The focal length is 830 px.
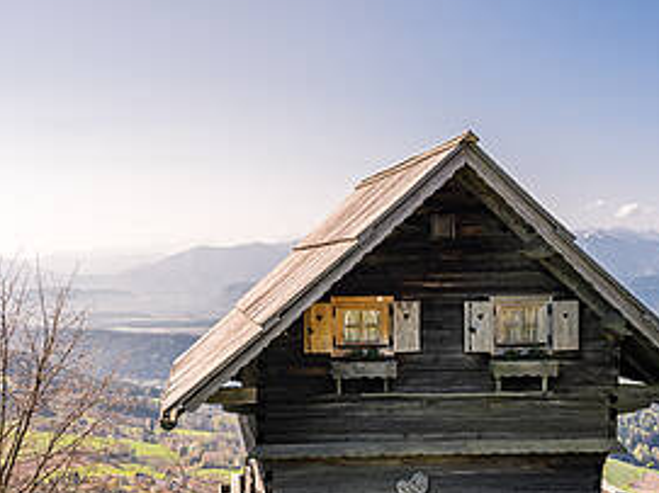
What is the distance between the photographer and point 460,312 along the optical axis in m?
16.6

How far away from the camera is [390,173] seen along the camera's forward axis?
20060 mm

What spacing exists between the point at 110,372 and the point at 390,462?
7.03 metres

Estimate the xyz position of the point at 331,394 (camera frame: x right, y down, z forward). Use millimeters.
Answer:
(39, 2937, 16241)

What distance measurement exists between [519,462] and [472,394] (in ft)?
5.75

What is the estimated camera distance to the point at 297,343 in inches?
640

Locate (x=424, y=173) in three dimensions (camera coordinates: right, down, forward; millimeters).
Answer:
(1701, -1299, 15369)

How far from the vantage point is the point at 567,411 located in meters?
16.9

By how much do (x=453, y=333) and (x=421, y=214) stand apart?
96.1 inches

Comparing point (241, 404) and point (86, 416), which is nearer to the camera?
point (241, 404)

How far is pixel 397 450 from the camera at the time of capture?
637 inches

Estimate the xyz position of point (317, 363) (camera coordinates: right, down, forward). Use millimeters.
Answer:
(-249, 2319, 16289)

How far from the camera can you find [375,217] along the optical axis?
15047 millimetres

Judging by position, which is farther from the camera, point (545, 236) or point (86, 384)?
point (86, 384)

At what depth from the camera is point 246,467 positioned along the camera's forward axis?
65.7 feet

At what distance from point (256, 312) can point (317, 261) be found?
198 cm

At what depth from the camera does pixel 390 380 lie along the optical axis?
1631 cm

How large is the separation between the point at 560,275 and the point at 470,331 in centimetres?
204

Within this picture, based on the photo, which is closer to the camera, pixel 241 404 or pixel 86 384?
pixel 241 404

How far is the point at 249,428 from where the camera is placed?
59.4 ft

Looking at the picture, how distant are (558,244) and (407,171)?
12.7 feet
